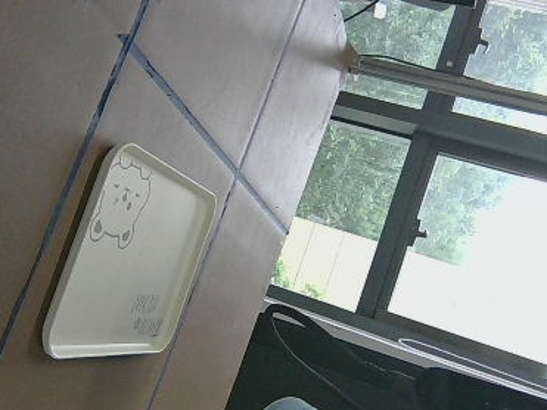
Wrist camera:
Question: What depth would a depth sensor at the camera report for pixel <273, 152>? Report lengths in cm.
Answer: 114.9 cm

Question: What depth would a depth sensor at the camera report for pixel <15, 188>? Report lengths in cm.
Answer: 53.9 cm

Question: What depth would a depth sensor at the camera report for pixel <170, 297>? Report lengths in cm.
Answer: 89.8 cm

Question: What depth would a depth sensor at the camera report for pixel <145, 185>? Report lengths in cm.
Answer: 74.5 cm

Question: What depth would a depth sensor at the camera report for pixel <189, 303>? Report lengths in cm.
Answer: 98.0 cm

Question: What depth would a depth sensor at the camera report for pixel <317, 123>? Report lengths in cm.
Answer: 136.4 cm

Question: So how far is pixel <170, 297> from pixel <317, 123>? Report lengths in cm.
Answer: 59.0 cm

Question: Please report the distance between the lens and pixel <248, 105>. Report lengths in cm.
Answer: 98.2 cm

